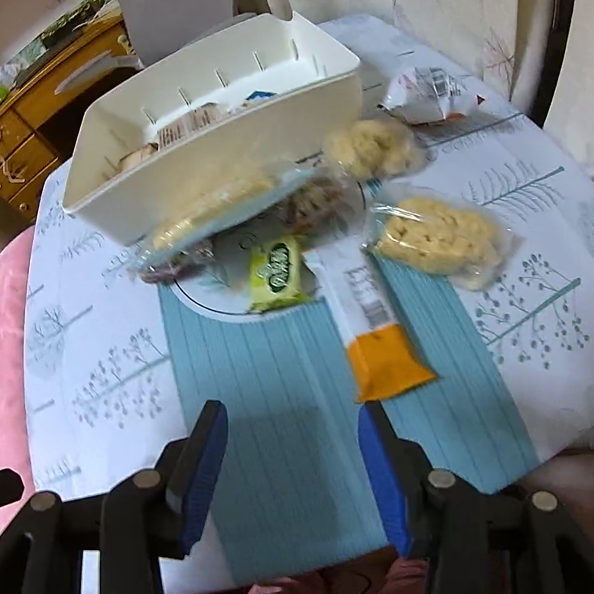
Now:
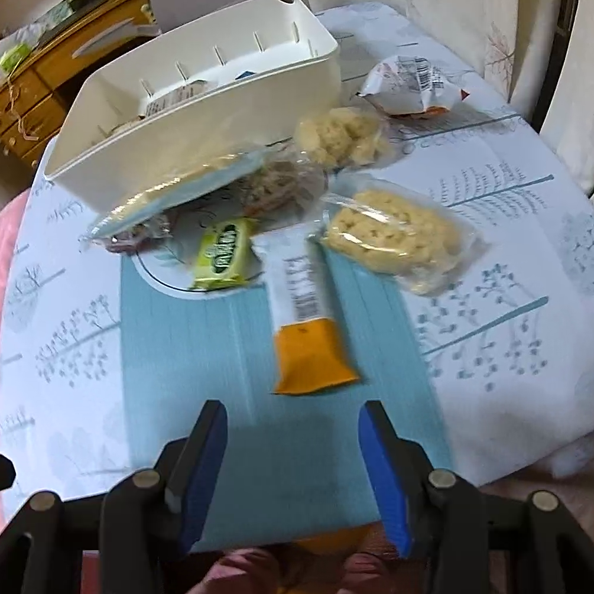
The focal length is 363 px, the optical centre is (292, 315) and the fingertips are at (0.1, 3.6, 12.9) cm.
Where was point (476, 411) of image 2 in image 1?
[540, 389]
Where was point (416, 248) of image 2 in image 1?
[468, 248]
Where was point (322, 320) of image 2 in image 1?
[394, 325]
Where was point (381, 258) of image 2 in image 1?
[438, 260]
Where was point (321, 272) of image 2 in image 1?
[380, 280]
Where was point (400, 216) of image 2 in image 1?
[447, 219]
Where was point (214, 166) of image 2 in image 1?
[264, 186]
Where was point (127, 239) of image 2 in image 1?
[167, 267]
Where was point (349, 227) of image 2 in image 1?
[402, 234]
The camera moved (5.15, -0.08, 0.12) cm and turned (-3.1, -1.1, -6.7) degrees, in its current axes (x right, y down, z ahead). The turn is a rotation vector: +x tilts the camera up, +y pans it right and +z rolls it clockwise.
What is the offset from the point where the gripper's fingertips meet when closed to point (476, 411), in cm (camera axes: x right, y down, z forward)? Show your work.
Match in image 1: (540, 389)
Lens distortion: too large to triangulate
Depth by eye ≈ 20.1 cm
Right of the camera ≈ 11.6 cm
Down from the camera ≈ 6.0 cm
From the fingertips = (right, down, depth) − fingertips = (11.6, 6.0, 20.1) − (0.1, 3.6, 12.9) = (11.5, 2.4, 7.2) cm
Would the fingertips close on that exact spot? no
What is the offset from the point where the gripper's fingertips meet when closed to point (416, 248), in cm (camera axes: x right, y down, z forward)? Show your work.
Match in image 1: (468, 248)
Lens distortion: too large to triangulate
Depth by eye ≈ 22.0 cm
Right of the camera ≈ 7.9 cm
Down from the camera ≈ -4.3 cm
From the fingertips = (right, down, depth) − fingertips = (7.9, -4.3, 22.0) − (0.1, 3.6, 12.9) = (7.8, -7.9, 9.1) cm
Would the fingertips close on that exact spot? no
